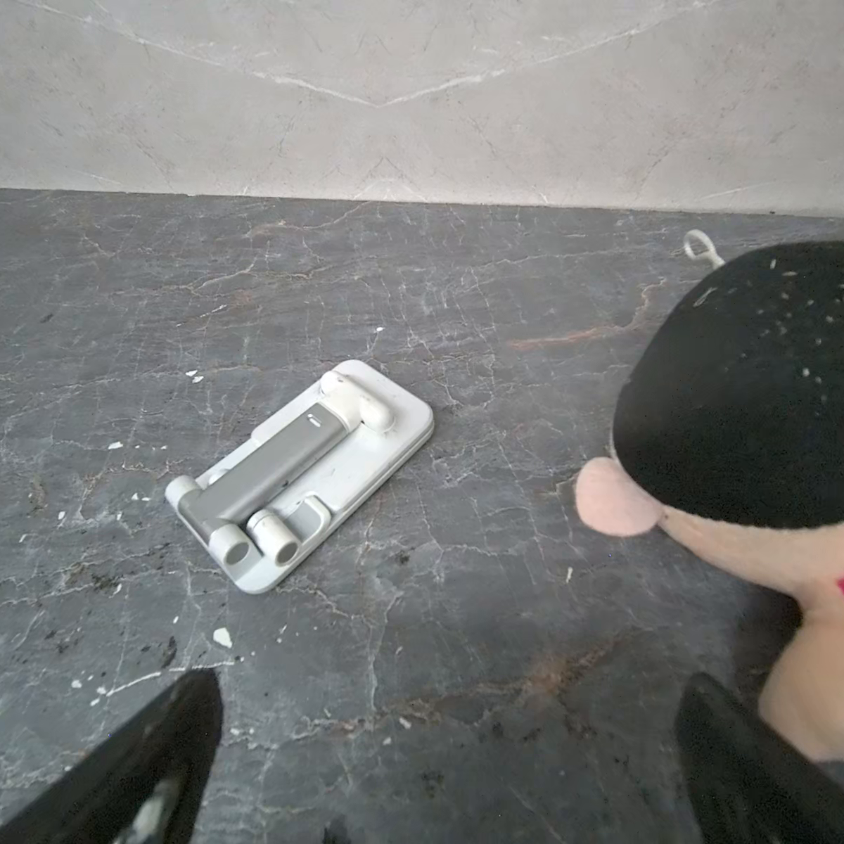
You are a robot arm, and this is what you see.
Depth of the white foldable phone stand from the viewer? 7.6 inches.
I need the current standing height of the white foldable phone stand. 1.0 inches.
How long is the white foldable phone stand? 4.2 inches.
